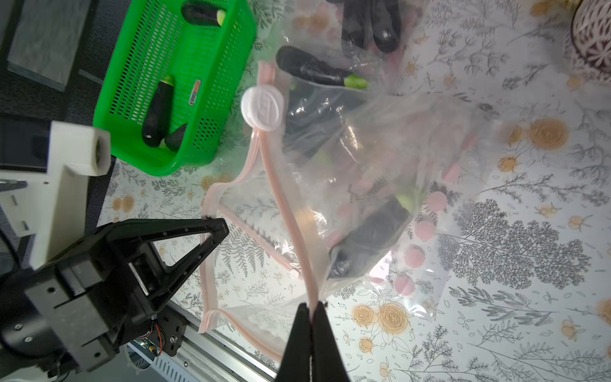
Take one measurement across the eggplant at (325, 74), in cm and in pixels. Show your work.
True size: about 14.6 cm
Opposite edges: (276, 53), (356, 88)
Size in pixels = sqrt((356 - 276)^2 + (88 - 53)^2) = 87 px
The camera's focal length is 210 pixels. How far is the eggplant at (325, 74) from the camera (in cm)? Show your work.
Depth = focal length * true size / size in pixels = 210 * 14.6 / 87 = 35.2 cm
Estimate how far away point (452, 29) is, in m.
0.328
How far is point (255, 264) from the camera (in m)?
0.387
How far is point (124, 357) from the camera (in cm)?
45.9
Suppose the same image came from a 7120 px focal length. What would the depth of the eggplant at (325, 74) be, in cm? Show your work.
Depth = focal length * true size / size in pixels = 7120 * 14.6 / 87 = 1194.9 cm
